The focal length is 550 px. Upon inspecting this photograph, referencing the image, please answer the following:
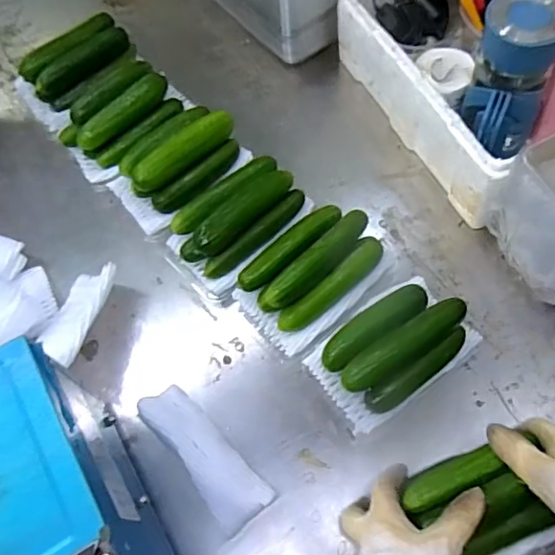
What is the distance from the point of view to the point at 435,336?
20.63 inches

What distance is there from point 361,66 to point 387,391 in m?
0.44

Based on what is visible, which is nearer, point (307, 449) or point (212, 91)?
point (307, 449)

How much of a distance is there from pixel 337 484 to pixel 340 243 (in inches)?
9.68

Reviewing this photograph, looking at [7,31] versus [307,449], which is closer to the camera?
[307,449]

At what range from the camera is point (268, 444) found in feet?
1.78

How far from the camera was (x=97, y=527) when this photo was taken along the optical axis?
0.35 metres

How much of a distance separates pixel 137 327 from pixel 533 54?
0.50 m

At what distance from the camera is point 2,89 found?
80.2 centimetres

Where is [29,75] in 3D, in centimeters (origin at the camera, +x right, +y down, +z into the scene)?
(-30.5, -24.7, 72.5)

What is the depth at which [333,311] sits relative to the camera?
0.58 m

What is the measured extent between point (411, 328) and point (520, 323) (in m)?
0.15

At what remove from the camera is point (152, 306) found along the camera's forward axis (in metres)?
0.64

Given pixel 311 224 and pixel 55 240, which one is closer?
pixel 311 224

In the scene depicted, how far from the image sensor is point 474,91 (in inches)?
23.40

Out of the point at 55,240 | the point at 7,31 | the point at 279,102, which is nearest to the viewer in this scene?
the point at 55,240

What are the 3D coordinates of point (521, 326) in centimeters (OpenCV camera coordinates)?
(26.7, 5.4, 58.0)

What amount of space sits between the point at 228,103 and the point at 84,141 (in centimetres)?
19.7

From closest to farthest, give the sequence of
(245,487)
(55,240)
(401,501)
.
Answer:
(401,501) → (245,487) → (55,240)

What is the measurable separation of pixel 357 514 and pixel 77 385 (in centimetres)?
28.0

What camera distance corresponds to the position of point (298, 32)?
74.1cm

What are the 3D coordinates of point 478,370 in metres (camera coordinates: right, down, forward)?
(0.213, 0.099, 0.560)

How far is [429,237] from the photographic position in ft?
2.10
